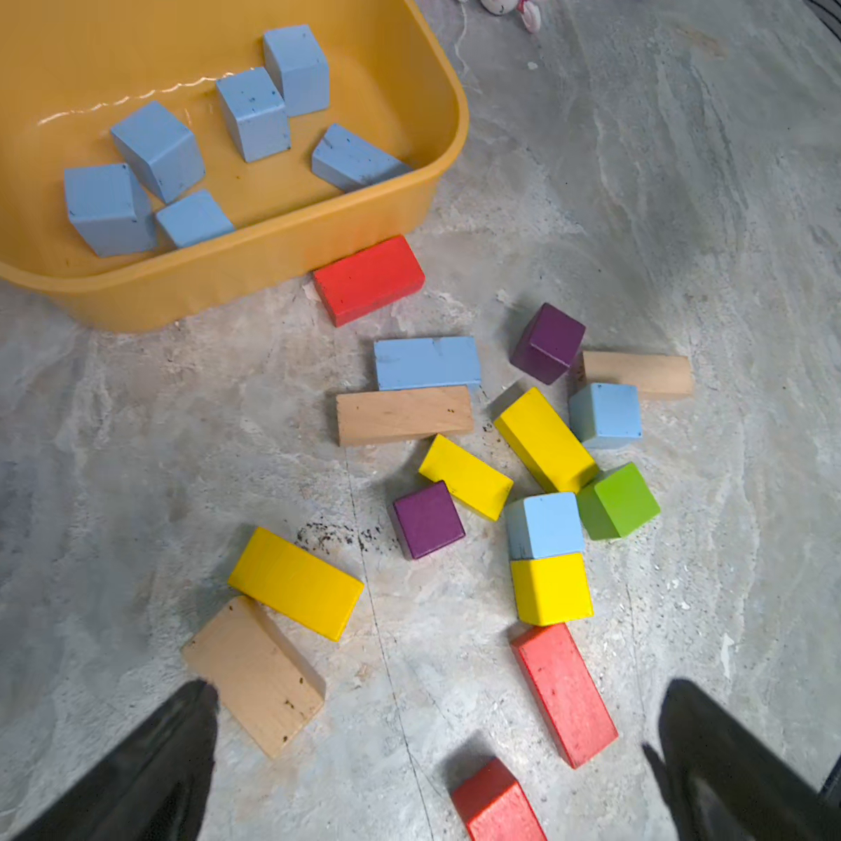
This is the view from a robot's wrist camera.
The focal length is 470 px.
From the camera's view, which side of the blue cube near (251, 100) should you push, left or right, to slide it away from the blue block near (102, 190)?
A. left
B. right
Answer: A
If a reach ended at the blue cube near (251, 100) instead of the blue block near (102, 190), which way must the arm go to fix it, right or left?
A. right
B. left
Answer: B
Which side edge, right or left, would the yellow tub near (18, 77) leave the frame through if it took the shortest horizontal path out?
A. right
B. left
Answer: B
